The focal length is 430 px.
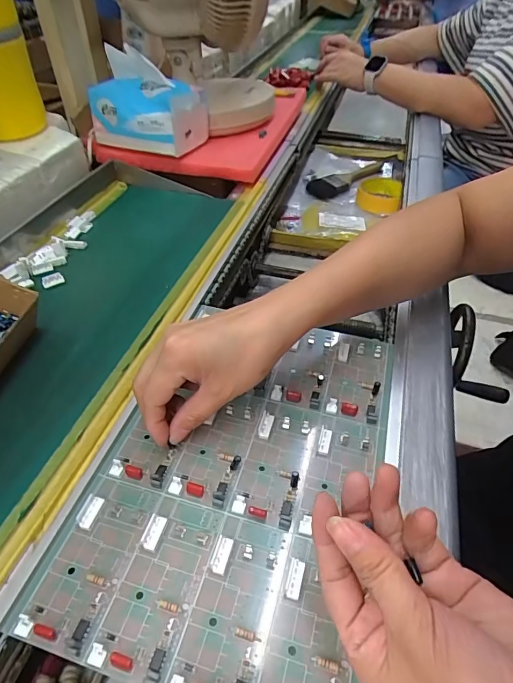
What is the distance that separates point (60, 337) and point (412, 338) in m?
0.315

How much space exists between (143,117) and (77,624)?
0.542 m

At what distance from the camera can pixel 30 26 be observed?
0.621 m

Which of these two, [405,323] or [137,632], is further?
[405,323]

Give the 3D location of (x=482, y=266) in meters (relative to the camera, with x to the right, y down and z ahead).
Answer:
(0.198, -0.066, 0.374)

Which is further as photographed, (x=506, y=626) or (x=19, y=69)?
(x=19, y=69)

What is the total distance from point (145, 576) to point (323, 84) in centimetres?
89.5

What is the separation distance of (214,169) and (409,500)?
471 mm

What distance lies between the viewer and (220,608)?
0.784ft

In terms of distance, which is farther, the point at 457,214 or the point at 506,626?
the point at 457,214

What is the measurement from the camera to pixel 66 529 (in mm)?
268

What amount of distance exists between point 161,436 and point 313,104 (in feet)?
2.484

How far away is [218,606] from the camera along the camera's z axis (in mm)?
239

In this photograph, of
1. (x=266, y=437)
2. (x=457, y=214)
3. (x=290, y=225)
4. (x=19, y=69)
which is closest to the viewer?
(x=266, y=437)

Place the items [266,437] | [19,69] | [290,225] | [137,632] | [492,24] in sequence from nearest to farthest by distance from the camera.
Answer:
[137,632]
[266,437]
[19,69]
[290,225]
[492,24]

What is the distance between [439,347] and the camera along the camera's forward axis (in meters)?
0.372

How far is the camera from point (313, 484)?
0.293m

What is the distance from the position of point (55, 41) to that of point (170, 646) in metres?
0.703

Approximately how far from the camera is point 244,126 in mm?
631

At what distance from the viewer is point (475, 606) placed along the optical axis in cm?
19.1

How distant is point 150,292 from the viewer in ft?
1.374

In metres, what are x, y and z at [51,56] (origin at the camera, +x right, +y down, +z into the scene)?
(-0.287, -0.400, 0.598)

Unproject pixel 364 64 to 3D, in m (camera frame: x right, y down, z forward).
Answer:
(0.204, -0.528, 0.810)
